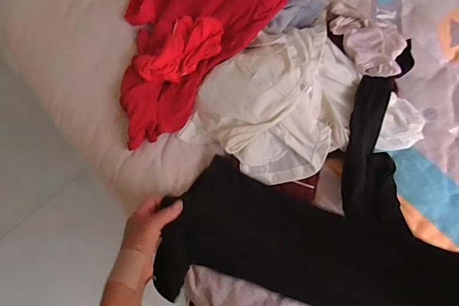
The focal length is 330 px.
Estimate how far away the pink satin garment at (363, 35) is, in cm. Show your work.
Edge pixels: (328, 10), (407, 45)
True size ≈ 17.2 cm
Apparent size = √((407 - 328)² + (45 - 10)²) = 86 px
Depth = focal length · true size / apparent size = 330 · 17.2 / 86 = 66.0 cm
